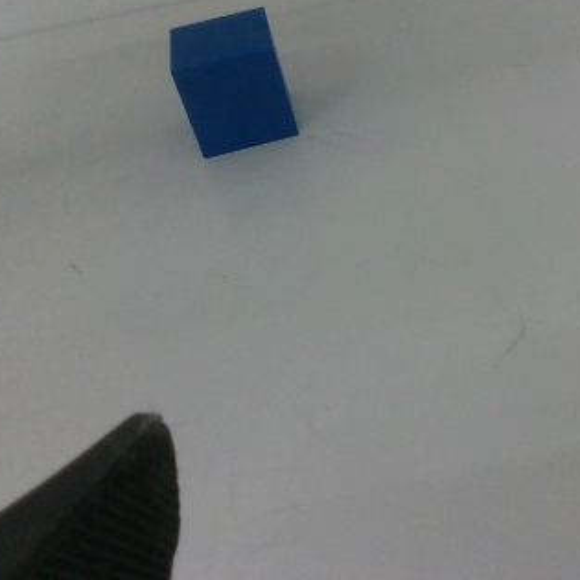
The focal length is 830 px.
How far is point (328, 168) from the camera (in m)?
0.408
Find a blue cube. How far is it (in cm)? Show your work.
Pixel: (227, 72)
Endpoints: (212, 18), (247, 146)
Size in pixels = sqrt((247 - 212)^2 + (146 - 18)^2) = 133 px
Real size ≈ 7.0 cm
Depth = focal length * real size / size in pixels = 830 * 7.0 / 133 = 43.7 cm
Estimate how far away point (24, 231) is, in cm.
41.1
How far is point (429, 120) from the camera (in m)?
0.425
